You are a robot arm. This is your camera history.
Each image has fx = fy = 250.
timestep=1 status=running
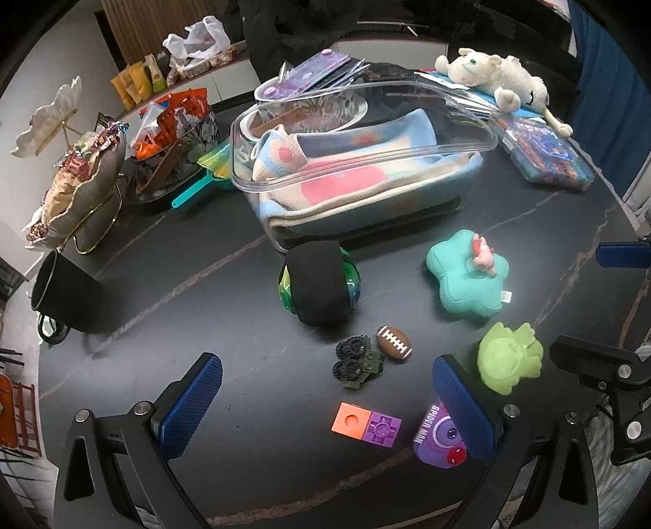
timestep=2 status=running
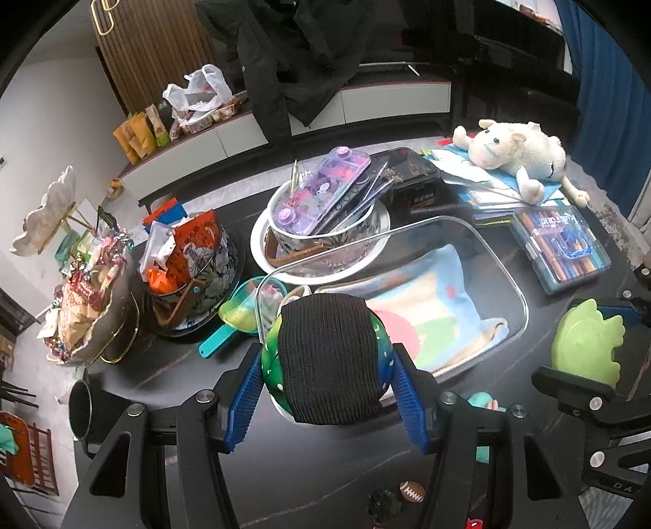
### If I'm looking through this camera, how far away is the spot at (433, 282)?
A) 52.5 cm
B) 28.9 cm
B)

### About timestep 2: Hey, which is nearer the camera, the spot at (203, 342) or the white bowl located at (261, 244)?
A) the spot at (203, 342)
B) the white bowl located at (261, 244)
A)

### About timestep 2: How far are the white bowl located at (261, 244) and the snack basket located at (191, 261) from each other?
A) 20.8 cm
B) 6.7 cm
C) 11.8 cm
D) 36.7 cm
C)

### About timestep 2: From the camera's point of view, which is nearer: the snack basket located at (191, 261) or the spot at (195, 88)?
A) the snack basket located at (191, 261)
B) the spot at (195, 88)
A)

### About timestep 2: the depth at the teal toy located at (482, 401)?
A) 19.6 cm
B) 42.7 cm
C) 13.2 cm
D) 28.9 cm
A)

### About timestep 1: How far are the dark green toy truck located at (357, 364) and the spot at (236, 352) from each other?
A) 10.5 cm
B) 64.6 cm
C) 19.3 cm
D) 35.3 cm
A)

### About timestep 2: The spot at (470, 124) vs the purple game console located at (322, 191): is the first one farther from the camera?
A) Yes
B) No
A)

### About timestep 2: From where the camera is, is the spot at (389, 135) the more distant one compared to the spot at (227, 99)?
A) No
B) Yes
B)

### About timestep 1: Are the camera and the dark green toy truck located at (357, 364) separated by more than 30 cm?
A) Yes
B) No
B)

